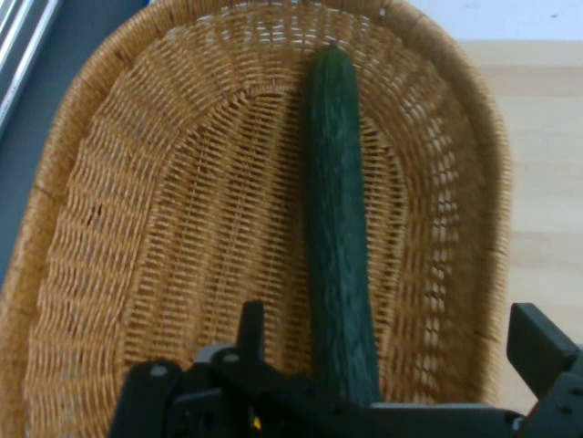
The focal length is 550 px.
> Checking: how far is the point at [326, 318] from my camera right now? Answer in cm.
It's 30.7cm away.
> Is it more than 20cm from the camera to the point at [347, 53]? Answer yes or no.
yes
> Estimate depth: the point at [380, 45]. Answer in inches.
The camera is 13.8in from the point at [380, 45].
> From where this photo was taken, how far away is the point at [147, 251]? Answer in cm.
Roughly 36.2cm from the viewpoint.
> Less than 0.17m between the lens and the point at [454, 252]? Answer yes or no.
no
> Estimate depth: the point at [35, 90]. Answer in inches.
The depth is 16.4in.
